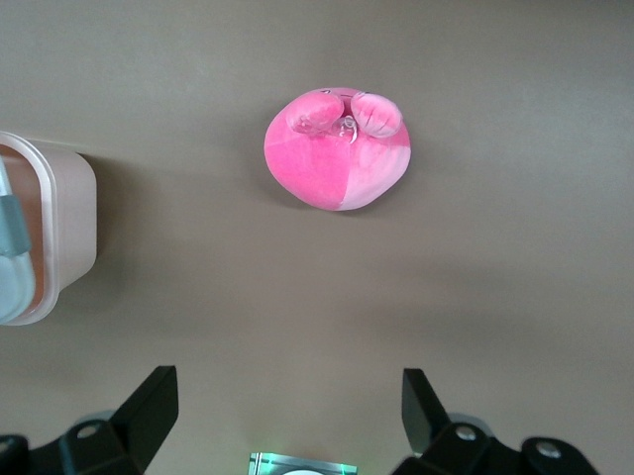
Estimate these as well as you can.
Let me know the depth of the toy at (338, 149). I need it in cm. Reply in plain English.
Maybe 41.9 cm.
As viewed from the wrist camera, by how much is the toy at (338, 149) above or below the gripper's line in cm? Reply in plain English.
Move 12.7 cm up.
The toy at (338, 149) sits on which side of the fingers, left or right? Reply in plain English.
Right, that's it.
